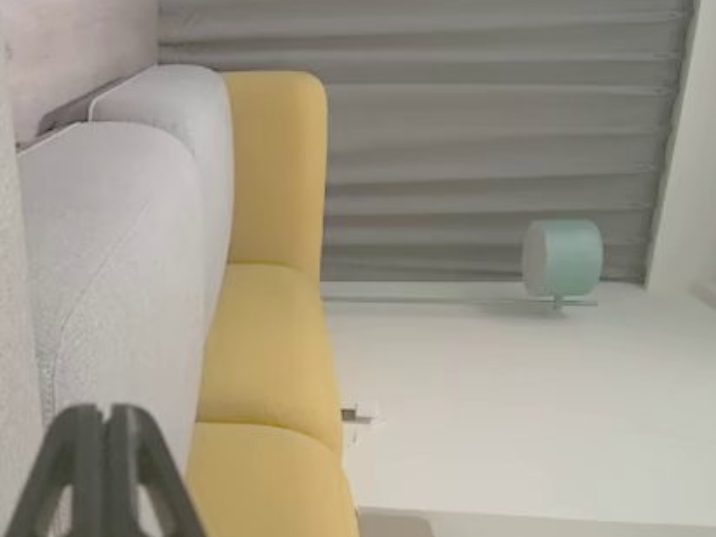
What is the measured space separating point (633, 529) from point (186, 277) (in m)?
1.395

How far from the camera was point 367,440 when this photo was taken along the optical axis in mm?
2441

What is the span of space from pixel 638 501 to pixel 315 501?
41.07 inches

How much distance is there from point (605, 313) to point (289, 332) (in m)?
1.788

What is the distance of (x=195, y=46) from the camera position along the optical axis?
11.762 feet

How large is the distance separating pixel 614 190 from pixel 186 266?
9.971ft

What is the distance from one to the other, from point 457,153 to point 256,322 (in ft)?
5.810

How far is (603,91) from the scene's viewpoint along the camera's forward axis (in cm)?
389.0

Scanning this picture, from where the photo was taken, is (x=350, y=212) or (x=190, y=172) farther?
(x=350, y=212)

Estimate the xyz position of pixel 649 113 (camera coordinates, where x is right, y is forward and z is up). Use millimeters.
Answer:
(1107, 3937, 597)

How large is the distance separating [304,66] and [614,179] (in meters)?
1.357

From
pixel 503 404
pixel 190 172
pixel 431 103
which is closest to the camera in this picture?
pixel 190 172

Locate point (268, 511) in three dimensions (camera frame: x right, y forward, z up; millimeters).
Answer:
(-147, 1476, -424)

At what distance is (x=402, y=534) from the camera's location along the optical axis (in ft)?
6.522

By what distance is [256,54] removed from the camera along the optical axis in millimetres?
3656

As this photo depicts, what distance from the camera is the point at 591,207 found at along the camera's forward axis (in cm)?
402.2

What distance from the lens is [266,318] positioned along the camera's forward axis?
94.52 inches

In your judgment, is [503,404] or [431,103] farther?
[431,103]

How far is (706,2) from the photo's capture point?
374.4 centimetres

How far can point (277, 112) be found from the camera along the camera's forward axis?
2881 millimetres

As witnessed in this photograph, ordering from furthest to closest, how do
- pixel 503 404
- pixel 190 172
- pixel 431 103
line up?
1. pixel 431 103
2. pixel 503 404
3. pixel 190 172

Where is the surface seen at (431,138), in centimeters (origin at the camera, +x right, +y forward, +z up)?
(27.9, 386.3, 53.1)
